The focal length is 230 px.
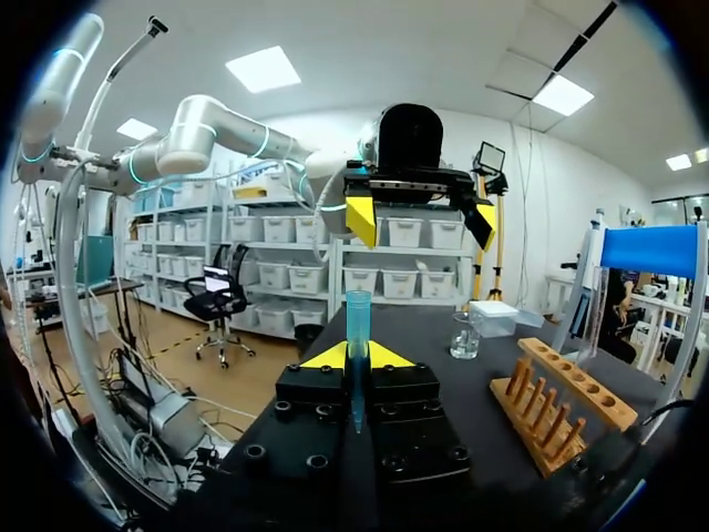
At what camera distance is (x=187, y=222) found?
211.6cm

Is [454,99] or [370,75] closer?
[370,75]

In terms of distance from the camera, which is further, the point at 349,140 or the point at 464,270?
the point at 349,140

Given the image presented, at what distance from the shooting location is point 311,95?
84.39 inches

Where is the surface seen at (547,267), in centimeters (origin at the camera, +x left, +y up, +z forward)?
(-229.6, -10.7, 215.7)

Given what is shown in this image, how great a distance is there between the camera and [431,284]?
186.1 cm

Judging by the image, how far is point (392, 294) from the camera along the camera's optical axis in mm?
1877

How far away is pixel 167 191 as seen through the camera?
2.331m

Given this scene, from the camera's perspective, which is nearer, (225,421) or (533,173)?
(225,421)

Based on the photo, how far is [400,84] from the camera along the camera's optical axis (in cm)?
188.5

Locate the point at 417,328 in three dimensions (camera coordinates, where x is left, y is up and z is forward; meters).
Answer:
(-0.155, -0.185, 0.591)

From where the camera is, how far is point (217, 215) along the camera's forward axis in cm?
223.9

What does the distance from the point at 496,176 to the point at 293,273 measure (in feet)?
6.531

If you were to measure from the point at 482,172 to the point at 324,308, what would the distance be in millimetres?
1819

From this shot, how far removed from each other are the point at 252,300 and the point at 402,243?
5.284 feet

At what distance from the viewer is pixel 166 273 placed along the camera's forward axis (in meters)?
2.226

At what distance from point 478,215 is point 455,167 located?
248.5cm

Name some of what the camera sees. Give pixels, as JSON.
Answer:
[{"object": "clear box", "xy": [493, 316]}, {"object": "bluish test tube", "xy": [357, 324]}, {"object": "glass beaker", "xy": [464, 335]}]
